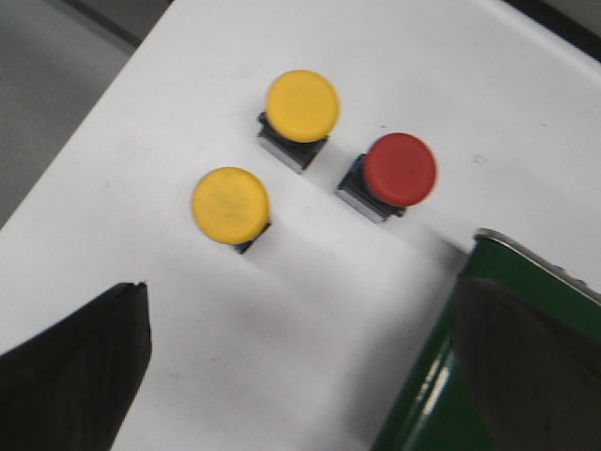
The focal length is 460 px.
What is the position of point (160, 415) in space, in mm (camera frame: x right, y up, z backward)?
(-83, -123, -275)

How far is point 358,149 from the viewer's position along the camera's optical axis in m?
0.313

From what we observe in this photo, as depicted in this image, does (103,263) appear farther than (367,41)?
No

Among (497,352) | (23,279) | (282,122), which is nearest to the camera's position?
(497,352)

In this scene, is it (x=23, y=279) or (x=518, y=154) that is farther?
(x=518, y=154)

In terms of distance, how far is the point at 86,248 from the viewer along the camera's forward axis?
283 millimetres

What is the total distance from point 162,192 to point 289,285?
3.92 inches

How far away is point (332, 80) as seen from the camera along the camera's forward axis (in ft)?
1.042

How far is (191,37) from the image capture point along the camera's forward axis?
31.1 cm

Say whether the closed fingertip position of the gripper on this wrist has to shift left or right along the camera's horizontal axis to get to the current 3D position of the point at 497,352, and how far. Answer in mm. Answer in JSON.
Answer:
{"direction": "right", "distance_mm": 42}

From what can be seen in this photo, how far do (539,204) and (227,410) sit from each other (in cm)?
24.4

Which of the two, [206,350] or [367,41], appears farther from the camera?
[367,41]

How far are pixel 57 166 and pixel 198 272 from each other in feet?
0.354

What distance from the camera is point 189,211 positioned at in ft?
0.965

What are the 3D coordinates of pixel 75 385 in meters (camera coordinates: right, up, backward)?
(-0.040, -0.031, -0.082)

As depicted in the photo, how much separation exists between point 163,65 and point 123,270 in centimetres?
13.4

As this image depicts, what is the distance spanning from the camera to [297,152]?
10.78 inches

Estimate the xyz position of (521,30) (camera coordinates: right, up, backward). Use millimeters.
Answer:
(160, 127, -339)

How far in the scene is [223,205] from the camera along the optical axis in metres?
0.224

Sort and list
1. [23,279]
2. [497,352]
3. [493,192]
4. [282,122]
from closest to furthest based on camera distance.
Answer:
[497,352], [282,122], [23,279], [493,192]

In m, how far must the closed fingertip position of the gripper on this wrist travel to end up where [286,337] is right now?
0.180

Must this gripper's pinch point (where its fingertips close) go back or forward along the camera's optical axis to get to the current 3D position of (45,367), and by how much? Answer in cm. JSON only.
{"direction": "back", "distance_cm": 4.2}

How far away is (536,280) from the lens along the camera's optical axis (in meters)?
0.238

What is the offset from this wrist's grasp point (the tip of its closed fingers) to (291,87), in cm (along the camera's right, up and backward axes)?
(-0.5, 9.4, -12.1)

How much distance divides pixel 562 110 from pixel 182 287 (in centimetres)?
28.8

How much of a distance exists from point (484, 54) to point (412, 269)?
163 mm

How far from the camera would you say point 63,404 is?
0.256 feet
